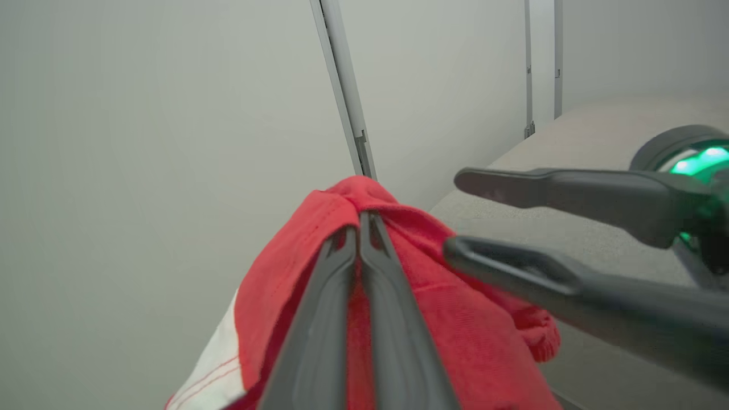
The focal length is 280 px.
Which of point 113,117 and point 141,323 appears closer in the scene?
point 113,117

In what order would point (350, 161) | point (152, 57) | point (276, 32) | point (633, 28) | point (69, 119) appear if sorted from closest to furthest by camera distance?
point (69, 119) → point (152, 57) → point (276, 32) → point (350, 161) → point (633, 28)

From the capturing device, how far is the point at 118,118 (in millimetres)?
421

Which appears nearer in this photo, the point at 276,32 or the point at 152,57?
the point at 152,57

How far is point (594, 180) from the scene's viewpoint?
0.312ft

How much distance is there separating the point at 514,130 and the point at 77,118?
1.58 meters

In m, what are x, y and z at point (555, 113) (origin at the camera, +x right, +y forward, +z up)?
(0.987, 1.425, 0.430)

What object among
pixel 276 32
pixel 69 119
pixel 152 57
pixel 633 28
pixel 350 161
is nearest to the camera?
pixel 69 119

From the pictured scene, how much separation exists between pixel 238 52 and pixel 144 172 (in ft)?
0.91

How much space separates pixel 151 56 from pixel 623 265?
0.75 meters

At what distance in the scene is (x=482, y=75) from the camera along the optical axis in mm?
1123

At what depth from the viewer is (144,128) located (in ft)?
1.47

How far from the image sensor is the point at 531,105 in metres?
1.48

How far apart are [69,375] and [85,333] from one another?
73 mm

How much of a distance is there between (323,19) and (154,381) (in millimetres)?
833

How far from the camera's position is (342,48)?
67.9 centimetres

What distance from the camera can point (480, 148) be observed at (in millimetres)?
1212

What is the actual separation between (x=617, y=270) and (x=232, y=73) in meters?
0.68

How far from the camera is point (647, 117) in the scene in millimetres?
699

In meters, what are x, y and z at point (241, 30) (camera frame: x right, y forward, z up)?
(-0.235, 0.521, 0.315)

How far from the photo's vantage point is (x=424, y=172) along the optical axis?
96.7 centimetres

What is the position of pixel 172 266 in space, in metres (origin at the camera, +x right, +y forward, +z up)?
(-0.353, 0.502, -0.130)

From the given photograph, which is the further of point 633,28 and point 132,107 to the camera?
point 633,28
